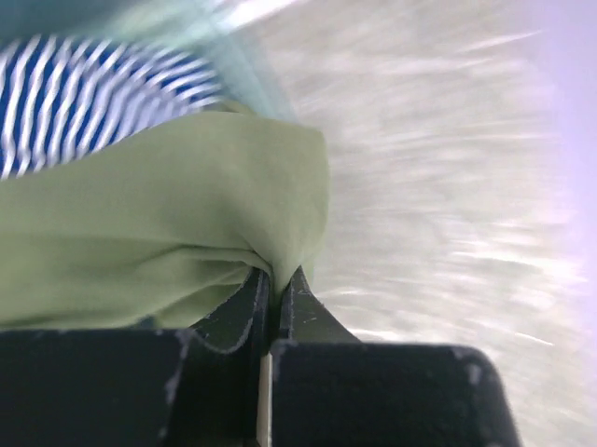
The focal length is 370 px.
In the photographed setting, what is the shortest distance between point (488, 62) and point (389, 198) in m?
0.183

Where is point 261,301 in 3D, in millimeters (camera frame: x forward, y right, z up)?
(100, -10, -21)

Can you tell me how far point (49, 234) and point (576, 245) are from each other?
23.03 inches

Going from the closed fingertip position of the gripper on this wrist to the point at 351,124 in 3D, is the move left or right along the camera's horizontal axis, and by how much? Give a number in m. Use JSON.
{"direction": "right", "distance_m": 0.057}

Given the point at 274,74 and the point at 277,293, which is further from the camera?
the point at 274,74

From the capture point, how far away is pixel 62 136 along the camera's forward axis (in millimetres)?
230

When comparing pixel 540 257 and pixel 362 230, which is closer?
pixel 362 230

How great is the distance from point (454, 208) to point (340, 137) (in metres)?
0.162

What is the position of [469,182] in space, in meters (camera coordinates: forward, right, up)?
(0.408, 0.194, 0.048)

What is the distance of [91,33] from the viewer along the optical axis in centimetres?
23.0

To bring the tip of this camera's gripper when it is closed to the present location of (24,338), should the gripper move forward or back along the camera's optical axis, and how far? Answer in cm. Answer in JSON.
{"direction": "back", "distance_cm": 11.6}

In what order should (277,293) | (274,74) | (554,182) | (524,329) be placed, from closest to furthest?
(277,293)
(274,74)
(554,182)
(524,329)

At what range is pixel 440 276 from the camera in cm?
41.9

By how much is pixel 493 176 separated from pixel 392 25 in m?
0.205

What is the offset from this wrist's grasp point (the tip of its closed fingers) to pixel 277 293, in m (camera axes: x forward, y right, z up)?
(-0.041, 0.000, -0.002)

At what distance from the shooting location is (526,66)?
15.89 inches

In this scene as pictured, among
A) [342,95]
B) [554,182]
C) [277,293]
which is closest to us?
[277,293]

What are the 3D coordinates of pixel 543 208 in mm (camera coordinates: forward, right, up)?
(453, 309, 22)

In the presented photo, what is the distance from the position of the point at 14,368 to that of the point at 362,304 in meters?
0.378

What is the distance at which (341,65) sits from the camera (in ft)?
1.096

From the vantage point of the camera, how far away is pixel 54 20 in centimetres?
21.9

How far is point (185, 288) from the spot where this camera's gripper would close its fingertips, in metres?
0.057

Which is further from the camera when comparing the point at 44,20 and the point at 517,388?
the point at 517,388

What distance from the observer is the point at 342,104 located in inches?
13.44

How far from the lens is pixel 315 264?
362 mm

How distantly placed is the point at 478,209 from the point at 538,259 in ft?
0.429

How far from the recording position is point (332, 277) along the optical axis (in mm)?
372
